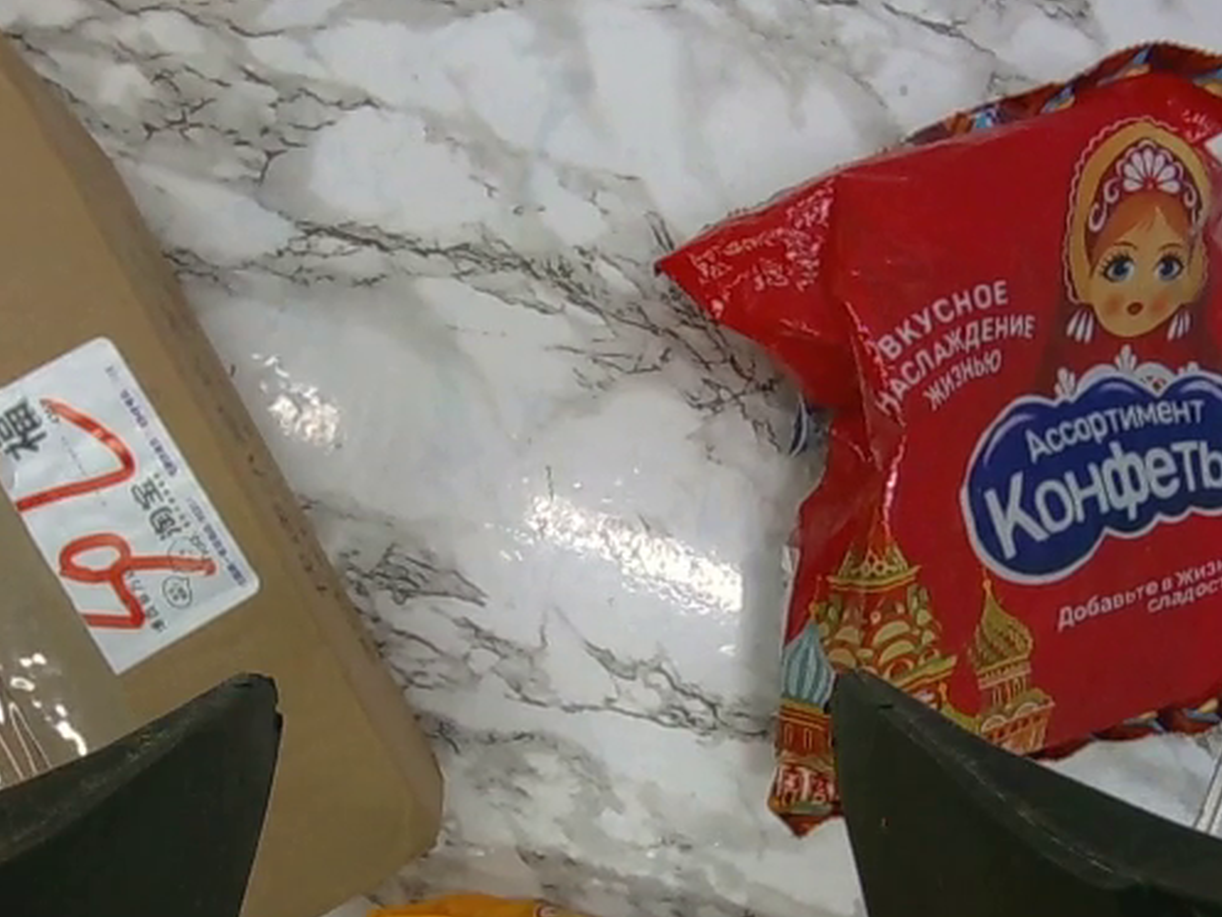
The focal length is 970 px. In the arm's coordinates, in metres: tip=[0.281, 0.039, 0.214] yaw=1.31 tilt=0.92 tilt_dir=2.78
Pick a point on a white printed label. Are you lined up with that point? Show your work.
White printed label: pixel (143, 554)
Spot straight below the gripper: (500, 647)
Gap right in the picture ~ -0.093 m
Gap up in the picture ~ 0.028 m
Picture right, in the arm's axes = (cos(yaw), sin(yaw)) = (cos(1.31), sin(1.31)) = (0.258, 0.966)
Picture up, in the arm's axes = (-sin(yaw), cos(yaw)) = (-0.966, 0.258)
Move = gap right * picture right + gap up * picture up = -0.093 * (0.258, 0.966) + 0.028 * (-0.966, 0.258) = (-0.051, -0.083) m
New position = tip + move = (0.281, 0.039) + (-0.051, -0.083) = (0.230, -0.044) m
Length of the move = sqrt((-0.051)**2 + (-0.083)**2) = 0.097 m
Lined up (within 0.02 m)? 0.097 >= 0.02, so no
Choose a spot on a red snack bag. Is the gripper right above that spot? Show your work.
Red snack bag: pixel (1006, 296)
Spot straight below the gripper: (500, 647)
Gap right in the picture ~ 0.153 m
Gap up in the picture ~ 0.108 m
Picture right, in the arm's axes = (cos(yaw), sin(yaw)) = (cos(1.31), sin(1.31)) = (0.258, 0.966)
Picture up, in the arm's axes = (-sin(yaw), cos(yaw)) = (-0.966, 0.258)
Move = gap right * picture right + gap up * picture up = 0.153 * (0.258, 0.966) + 0.108 * (-0.966, 0.258) = (-0.065, 0.176) m
New position = tip + move = (0.281, 0.039) + (-0.065, 0.176) = (0.216, 0.215) m
Length of the move = sqrt((-0.065)**2 + 0.176**2) = 0.188 m
Lined up (within 0.02 m)? 0.188 >= 0.02, so no
